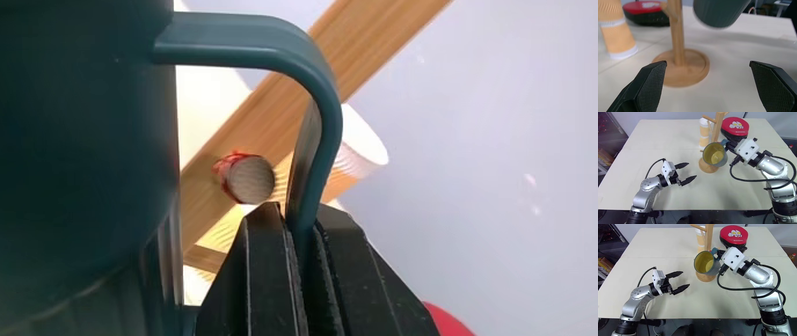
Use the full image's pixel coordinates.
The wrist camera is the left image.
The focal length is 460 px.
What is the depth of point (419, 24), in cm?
12.9
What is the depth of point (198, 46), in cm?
6.7
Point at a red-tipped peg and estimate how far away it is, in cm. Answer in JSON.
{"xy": [241, 179], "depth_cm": 15.1}
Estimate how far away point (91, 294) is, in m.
0.076
